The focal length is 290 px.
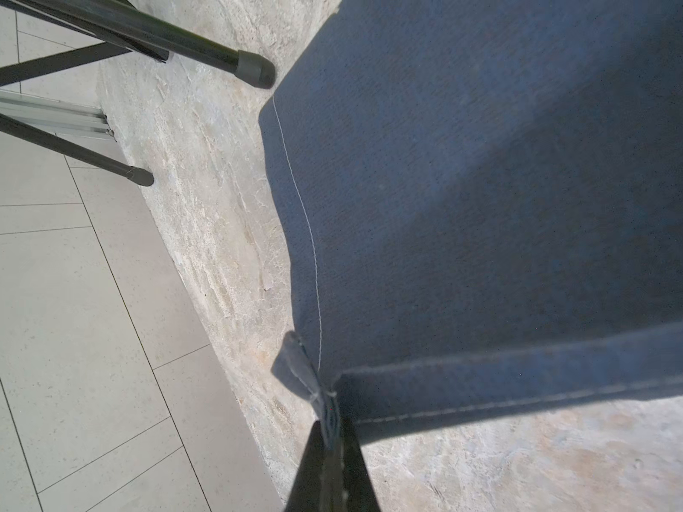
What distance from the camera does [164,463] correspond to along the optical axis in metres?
0.322

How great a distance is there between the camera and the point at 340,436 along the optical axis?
81mm

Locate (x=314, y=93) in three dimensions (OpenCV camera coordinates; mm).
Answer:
(-17, -94, 179)

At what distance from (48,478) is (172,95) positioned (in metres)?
0.365

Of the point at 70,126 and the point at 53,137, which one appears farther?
the point at 70,126

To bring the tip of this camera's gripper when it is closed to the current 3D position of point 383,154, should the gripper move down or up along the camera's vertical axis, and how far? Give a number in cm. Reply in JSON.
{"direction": "up", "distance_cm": 10.2}

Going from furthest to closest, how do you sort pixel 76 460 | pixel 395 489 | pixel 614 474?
pixel 76 460 → pixel 395 489 → pixel 614 474

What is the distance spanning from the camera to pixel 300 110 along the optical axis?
0.189 meters

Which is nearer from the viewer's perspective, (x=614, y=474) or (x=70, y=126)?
(x=614, y=474)

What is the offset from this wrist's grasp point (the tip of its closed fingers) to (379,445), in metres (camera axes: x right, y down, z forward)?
(0.028, 0.077, 0.112)

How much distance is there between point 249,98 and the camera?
0.221 metres

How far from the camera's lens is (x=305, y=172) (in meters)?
0.196

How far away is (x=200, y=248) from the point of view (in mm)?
304

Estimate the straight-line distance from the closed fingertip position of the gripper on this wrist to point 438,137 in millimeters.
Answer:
117

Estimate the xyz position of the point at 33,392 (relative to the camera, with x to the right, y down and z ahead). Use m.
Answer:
(-0.313, 0.130, 0.285)

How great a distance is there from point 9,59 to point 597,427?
2.088 ft

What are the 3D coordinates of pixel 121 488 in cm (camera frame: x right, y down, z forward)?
(-23.0, 22.8, 29.3)

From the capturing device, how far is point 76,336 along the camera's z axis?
32.6 centimetres

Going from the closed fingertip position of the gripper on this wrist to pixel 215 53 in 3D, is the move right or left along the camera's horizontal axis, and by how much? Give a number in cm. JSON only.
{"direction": "left", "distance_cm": 7.6}

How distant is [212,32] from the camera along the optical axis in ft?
0.761

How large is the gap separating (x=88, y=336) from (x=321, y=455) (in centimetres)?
39.1

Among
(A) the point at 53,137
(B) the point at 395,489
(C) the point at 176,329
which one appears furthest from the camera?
(C) the point at 176,329

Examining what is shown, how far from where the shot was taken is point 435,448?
180 millimetres

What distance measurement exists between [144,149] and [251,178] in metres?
0.199

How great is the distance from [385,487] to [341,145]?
22.9 centimetres

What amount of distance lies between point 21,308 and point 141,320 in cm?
11.1

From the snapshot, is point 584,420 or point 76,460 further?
point 76,460
